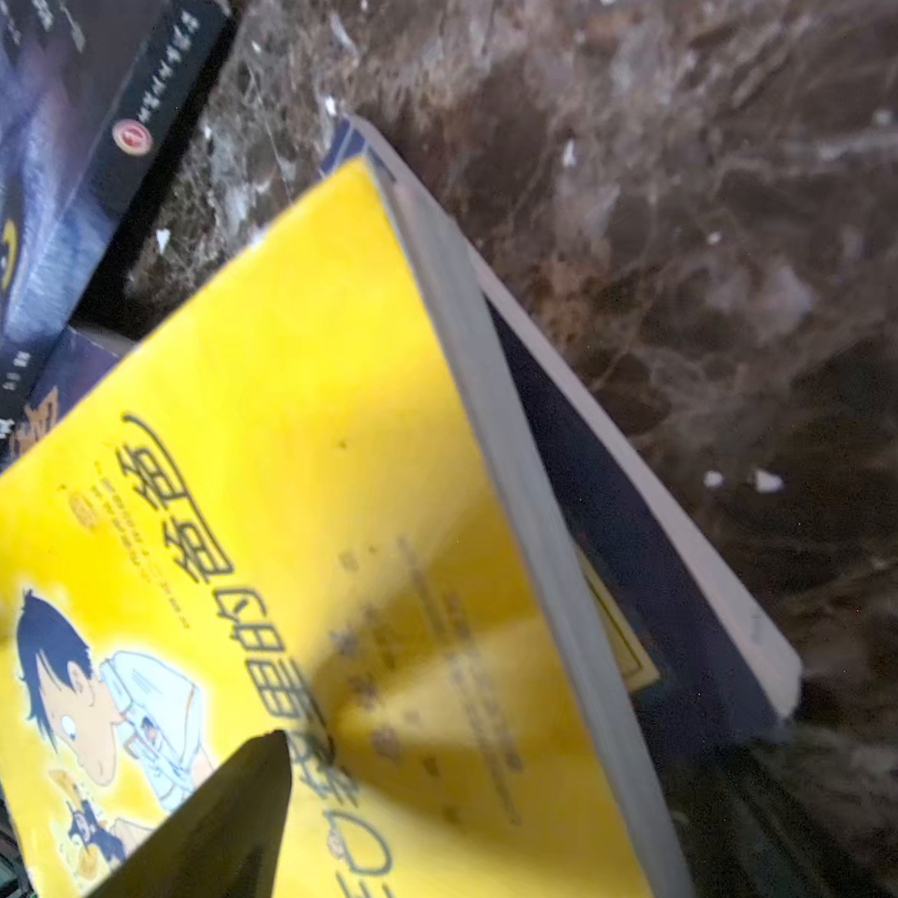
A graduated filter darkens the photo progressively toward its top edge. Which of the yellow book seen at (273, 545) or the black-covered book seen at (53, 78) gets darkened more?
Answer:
the black-covered book
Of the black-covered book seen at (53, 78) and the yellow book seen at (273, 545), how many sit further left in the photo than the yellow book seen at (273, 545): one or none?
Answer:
one
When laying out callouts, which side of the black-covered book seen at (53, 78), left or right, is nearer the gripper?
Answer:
right
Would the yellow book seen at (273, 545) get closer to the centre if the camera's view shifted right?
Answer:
no
